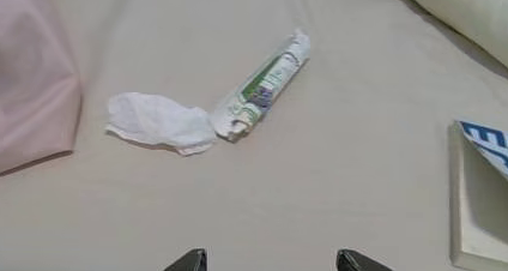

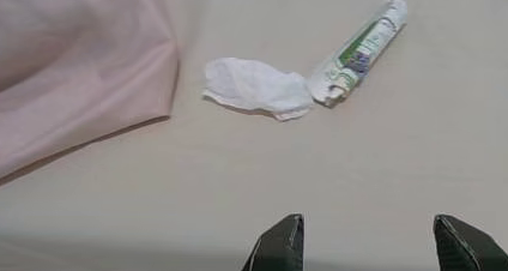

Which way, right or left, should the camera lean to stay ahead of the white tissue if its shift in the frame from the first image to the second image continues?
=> right
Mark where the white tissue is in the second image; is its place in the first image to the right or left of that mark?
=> left
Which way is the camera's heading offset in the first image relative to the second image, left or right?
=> right
